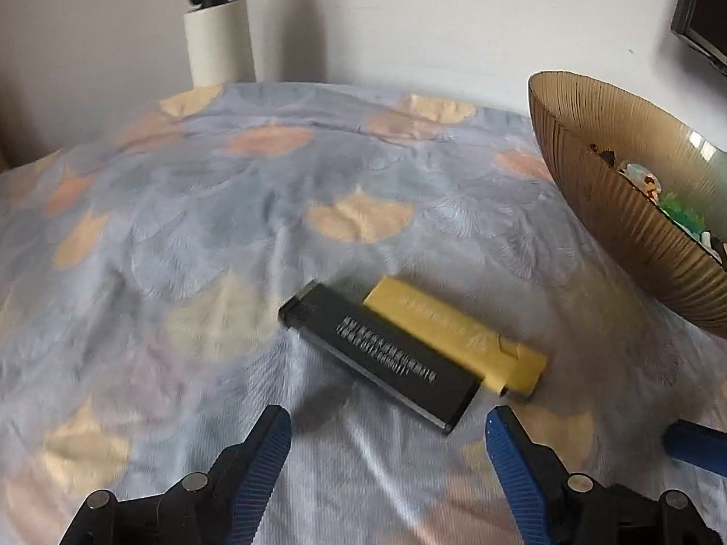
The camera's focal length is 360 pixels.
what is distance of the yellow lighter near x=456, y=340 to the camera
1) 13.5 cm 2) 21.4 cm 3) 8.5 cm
1

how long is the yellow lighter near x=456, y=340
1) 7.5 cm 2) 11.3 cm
1

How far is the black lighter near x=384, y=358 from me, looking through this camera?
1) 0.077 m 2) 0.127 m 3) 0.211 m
2

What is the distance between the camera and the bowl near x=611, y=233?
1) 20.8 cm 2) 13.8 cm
2

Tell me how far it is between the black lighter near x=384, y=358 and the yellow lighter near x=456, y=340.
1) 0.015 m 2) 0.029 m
2

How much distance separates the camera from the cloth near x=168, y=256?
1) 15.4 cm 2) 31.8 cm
1

